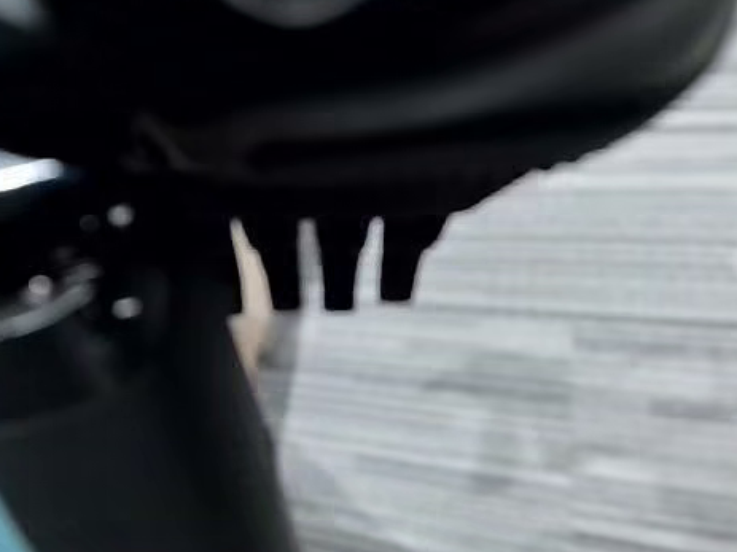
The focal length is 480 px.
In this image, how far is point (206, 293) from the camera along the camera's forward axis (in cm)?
8.2

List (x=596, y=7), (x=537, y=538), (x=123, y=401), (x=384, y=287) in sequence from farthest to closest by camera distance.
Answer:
(x=537, y=538)
(x=384, y=287)
(x=123, y=401)
(x=596, y=7)

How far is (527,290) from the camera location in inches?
26.21

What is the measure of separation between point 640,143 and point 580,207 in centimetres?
12.5

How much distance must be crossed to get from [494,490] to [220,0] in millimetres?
620

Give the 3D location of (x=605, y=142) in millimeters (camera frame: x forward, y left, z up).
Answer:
(66, -31, 17)

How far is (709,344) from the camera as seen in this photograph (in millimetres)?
592

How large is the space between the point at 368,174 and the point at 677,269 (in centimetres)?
68.9

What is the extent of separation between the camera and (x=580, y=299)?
25.43 inches

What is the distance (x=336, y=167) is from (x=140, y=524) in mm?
74

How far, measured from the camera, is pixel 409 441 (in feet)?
2.024

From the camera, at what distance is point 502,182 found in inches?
2.84

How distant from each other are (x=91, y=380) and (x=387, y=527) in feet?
1.950

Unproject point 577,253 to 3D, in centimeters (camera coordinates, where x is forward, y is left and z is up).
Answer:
(67.2, -27.7, 2.9)

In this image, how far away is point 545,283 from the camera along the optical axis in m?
0.664

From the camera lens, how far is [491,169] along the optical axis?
0.066 meters

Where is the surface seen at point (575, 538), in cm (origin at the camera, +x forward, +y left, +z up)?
(53.6, -22.8, -29.2)

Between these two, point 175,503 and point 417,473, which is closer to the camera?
point 175,503

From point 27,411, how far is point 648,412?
64.5 cm

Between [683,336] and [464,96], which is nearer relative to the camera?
[464,96]

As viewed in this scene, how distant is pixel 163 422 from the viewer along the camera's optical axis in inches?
3.04

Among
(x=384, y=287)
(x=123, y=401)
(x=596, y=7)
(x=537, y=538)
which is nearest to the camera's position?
(x=596, y=7)

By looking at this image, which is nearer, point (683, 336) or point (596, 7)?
point (596, 7)
